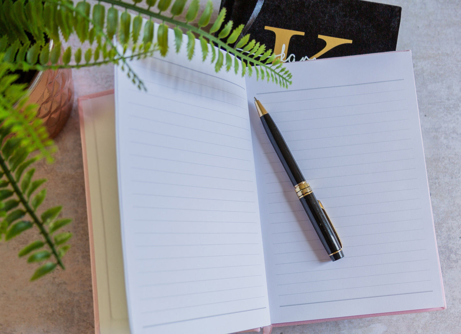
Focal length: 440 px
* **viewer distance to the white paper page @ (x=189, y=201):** 31.7 cm.
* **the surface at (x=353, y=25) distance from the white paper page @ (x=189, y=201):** 22.0 cm.
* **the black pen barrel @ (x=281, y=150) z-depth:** 35.6 cm.
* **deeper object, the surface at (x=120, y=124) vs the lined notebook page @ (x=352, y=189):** The lined notebook page @ (x=352, y=189).
